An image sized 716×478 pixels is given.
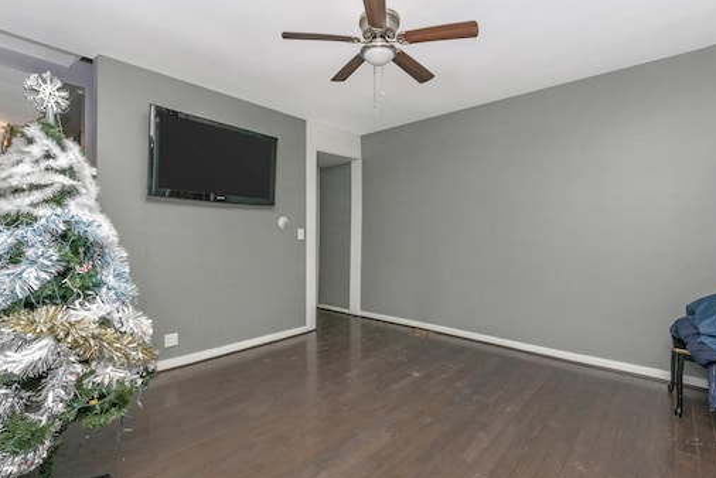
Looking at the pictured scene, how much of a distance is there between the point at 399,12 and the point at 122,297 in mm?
2263

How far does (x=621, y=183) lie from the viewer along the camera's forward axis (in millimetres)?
3129

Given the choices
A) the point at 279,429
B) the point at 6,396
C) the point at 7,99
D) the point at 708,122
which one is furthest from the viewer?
the point at 7,99

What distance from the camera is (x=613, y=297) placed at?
3.15m

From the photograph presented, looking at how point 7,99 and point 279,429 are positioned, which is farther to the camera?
point 7,99

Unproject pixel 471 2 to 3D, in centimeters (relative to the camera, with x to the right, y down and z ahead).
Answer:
(68, -142, 220)

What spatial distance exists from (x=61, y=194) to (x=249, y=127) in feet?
7.97

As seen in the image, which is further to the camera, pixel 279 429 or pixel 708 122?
pixel 708 122

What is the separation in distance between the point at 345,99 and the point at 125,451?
133 inches

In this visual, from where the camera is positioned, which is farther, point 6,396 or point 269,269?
point 269,269

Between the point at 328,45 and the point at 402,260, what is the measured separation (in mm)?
2730

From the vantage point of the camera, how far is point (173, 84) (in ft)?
10.4

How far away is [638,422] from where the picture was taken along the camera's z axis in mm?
2309

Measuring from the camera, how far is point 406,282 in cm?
460

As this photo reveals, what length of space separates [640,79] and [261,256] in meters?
3.78

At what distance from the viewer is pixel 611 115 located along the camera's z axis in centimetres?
317

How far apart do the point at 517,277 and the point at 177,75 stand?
3737 mm

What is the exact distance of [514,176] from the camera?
3.72m

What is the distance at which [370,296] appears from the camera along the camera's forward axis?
5016 millimetres

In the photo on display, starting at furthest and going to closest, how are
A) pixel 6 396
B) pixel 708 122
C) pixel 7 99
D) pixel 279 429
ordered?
pixel 7 99, pixel 708 122, pixel 279 429, pixel 6 396

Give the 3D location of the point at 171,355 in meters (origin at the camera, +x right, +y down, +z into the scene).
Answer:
(-1.65, 1.03, 3.15)

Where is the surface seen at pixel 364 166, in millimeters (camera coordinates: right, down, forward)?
(82, -1015, 5060)

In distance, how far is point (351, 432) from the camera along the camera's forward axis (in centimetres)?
216
